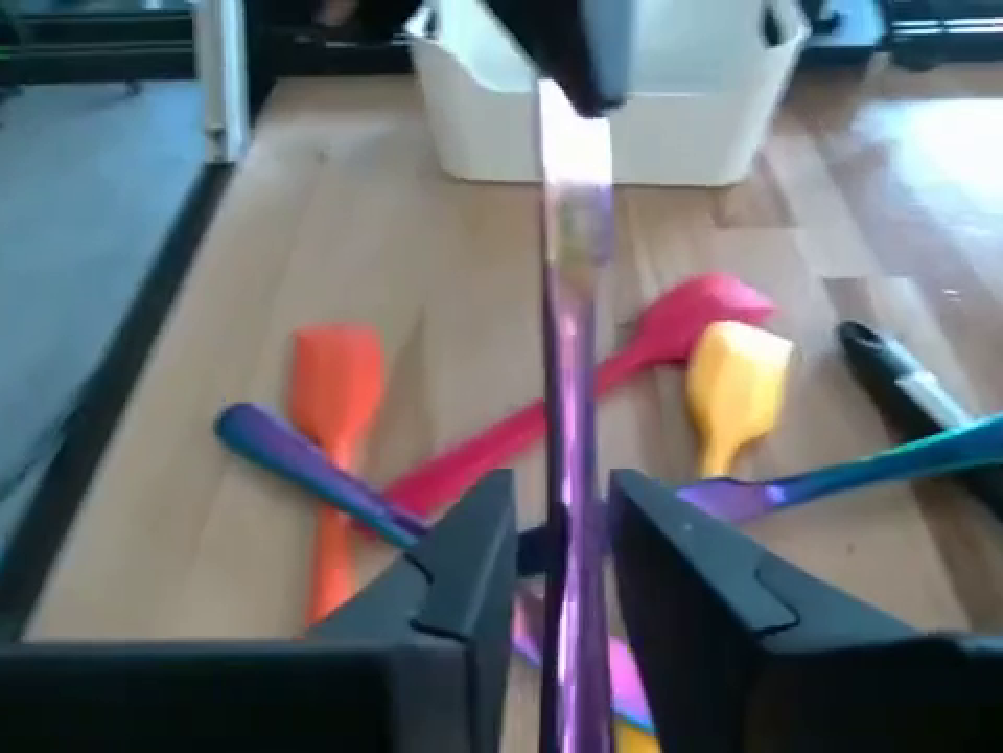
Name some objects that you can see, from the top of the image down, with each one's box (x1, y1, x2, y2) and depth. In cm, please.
1. white plastic bin: [405, 0, 809, 186], 42.9 cm
2. red spatula: [384, 274, 773, 517], 30.1 cm
3. yellow spatula: [614, 320, 792, 753], 28.2 cm
4. orange spatula: [288, 324, 384, 625], 28.4 cm

